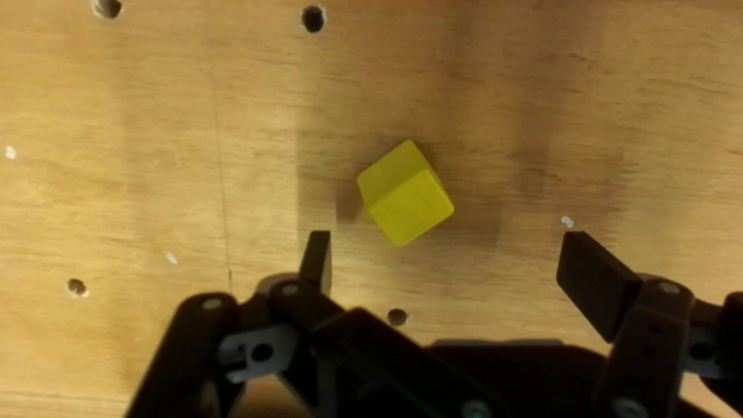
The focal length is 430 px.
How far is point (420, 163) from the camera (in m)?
0.158
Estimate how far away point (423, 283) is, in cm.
19.2
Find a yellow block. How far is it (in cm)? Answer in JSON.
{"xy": [403, 198], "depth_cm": 15.7}
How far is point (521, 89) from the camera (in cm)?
16.1
